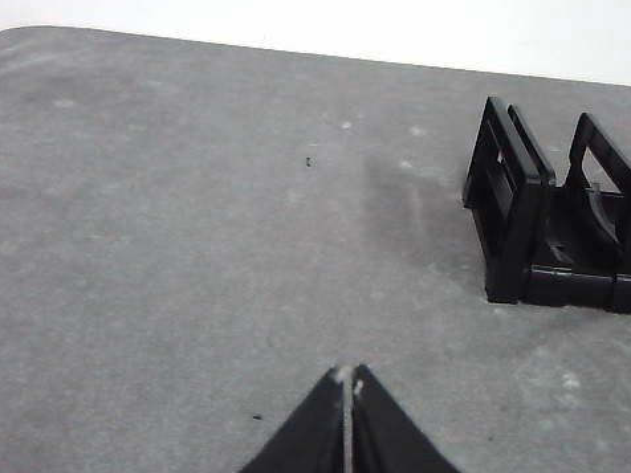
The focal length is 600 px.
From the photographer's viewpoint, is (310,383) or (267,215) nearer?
(310,383)

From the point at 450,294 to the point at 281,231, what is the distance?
0.11 metres

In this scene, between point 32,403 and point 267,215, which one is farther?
point 267,215

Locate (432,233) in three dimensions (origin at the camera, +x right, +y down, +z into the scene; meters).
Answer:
(0.077, -0.002, 0.390)

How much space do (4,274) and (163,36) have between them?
46.3 cm

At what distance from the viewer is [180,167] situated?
1.452 ft

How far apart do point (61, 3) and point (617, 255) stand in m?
0.65

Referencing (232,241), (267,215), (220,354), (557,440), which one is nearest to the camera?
(557,440)

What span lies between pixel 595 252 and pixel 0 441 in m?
0.33

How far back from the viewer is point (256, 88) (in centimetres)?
59.5

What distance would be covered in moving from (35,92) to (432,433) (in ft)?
1.52

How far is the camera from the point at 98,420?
25.2 centimetres

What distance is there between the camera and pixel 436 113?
1.891ft

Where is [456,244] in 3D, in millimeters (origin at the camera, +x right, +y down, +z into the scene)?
(90, 5, 381)

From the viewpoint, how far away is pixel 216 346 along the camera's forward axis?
0.955ft

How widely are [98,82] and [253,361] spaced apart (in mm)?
391

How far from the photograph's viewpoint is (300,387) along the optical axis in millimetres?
272

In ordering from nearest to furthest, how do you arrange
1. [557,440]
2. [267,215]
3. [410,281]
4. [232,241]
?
[557,440] < [410,281] < [232,241] < [267,215]

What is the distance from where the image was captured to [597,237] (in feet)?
1.20

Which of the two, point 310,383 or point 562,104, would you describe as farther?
point 562,104

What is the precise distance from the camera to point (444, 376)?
0.28 m

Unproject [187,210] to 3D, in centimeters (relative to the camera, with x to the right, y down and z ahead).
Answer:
(-8.3, -1.7, 39.5)

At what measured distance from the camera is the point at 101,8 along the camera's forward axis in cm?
70.4
